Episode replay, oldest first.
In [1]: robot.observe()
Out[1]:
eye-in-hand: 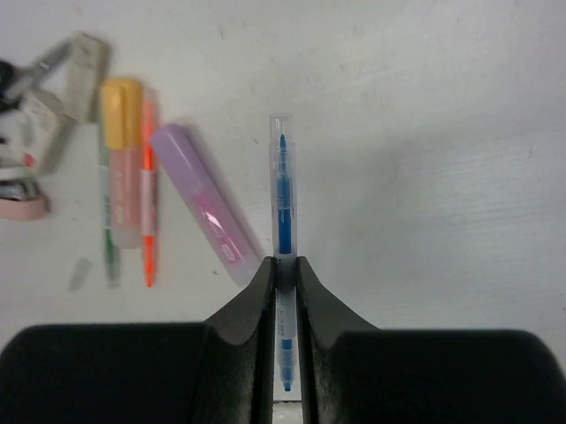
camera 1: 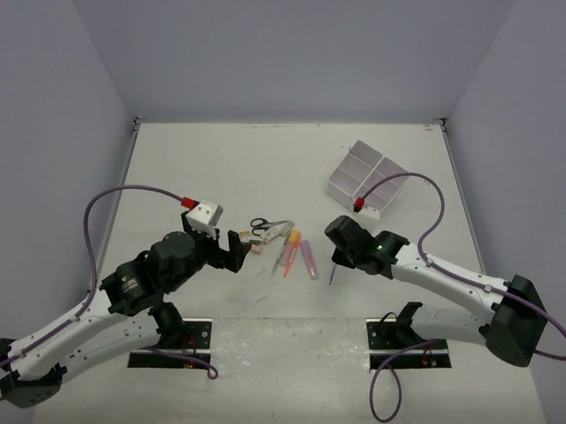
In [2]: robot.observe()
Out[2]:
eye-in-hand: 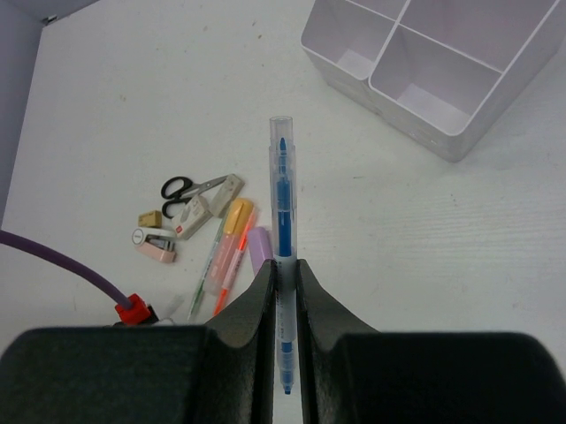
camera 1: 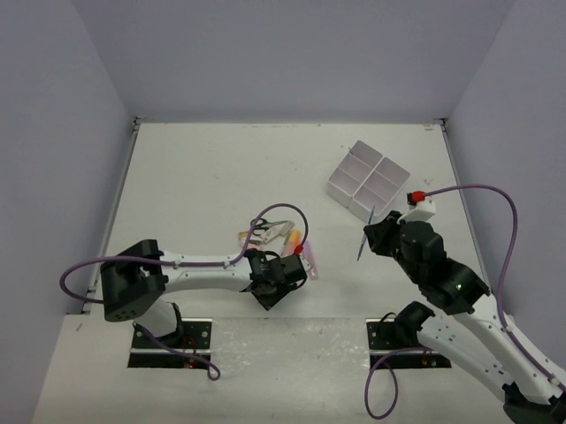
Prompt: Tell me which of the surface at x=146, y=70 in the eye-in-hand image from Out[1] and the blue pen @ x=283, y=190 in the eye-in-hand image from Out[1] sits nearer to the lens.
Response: The blue pen @ x=283, y=190 in the eye-in-hand image from Out[1].

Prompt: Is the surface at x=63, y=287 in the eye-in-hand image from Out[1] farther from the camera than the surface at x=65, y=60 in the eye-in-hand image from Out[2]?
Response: Nope.

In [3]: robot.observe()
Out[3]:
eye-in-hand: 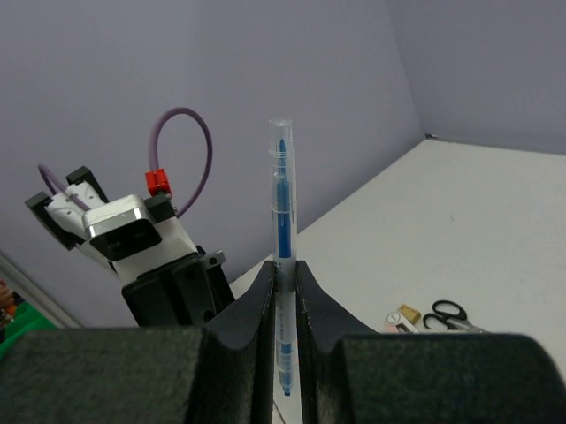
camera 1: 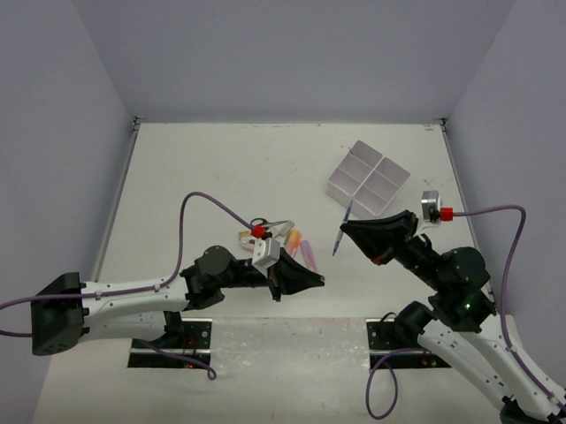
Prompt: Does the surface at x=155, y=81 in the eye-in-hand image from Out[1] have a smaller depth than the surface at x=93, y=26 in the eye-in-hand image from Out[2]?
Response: Yep.

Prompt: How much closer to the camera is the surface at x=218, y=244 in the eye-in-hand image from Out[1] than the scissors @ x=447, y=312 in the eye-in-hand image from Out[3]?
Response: 27.5 cm.

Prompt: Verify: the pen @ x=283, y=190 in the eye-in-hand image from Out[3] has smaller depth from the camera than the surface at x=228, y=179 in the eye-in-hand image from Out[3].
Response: Yep.

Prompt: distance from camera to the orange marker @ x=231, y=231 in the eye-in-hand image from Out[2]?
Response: 40.4 cm.

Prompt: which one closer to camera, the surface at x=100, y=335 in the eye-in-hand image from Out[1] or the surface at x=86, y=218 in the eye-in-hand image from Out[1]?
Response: The surface at x=100, y=335 in the eye-in-hand image from Out[1].

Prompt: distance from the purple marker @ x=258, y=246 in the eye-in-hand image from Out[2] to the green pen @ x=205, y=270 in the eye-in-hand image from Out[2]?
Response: 8.7 cm.

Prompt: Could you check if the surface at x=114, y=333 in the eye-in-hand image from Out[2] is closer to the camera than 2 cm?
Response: Nope.

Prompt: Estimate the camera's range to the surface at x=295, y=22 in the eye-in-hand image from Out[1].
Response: 19.7 cm.

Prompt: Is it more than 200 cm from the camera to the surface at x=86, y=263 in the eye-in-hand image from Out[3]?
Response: Nope.

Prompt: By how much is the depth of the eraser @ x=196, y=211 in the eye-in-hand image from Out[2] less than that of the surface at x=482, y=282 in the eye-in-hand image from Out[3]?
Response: 9.3 cm.

